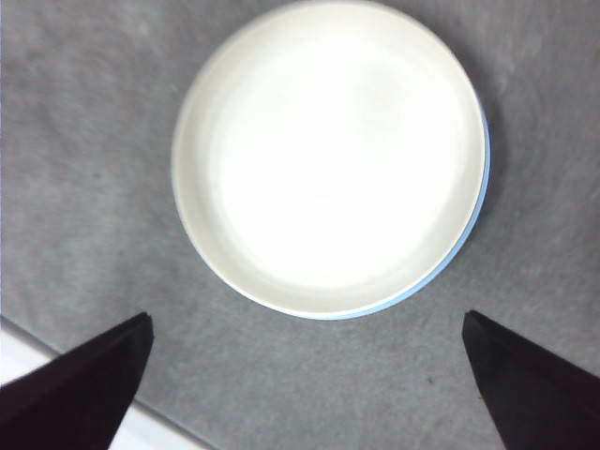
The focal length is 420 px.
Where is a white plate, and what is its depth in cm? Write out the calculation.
Pixel: (332, 149)
Endpoints: (172, 159), (488, 159)
Span in the image = 488 − 172 = 316 px
Physical span ≈ 22.0 cm
Depth = focal length × physical span / span in the image = 420 × 22.0 / 316 = 29.2 cm
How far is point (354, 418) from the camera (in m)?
0.28
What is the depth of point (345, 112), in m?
0.30
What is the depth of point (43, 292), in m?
0.38
